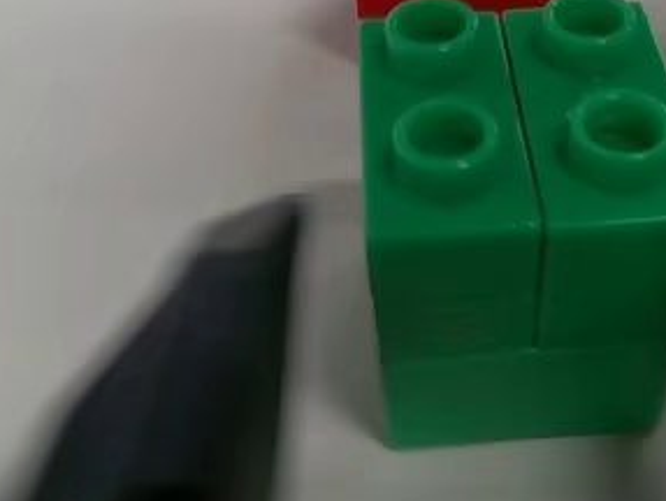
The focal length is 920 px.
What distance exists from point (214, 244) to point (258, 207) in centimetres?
1.5

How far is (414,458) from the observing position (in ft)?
0.325

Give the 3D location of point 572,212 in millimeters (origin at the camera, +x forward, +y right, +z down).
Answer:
(80, 21, -3)

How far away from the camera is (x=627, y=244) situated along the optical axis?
0.081 metres

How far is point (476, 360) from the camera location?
9.5cm

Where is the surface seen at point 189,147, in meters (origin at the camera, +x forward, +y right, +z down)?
(0.138, -0.021, -0.015)

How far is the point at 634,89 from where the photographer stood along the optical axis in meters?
0.090

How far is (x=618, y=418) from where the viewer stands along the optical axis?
3.81 inches

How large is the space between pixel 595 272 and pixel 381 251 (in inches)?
0.79

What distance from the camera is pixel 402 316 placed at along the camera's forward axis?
89 mm

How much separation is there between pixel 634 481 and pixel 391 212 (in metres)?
0.039

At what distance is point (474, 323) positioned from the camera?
9.0 centimetres

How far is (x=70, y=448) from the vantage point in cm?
7.2

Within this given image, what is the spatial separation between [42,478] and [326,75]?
9.0cm

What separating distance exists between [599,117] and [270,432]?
1.76 inches

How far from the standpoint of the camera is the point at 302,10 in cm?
15.6

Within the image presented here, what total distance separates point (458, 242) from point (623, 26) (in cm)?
3.1

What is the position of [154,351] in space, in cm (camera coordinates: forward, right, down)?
(8.0, -1.5, 0.8)
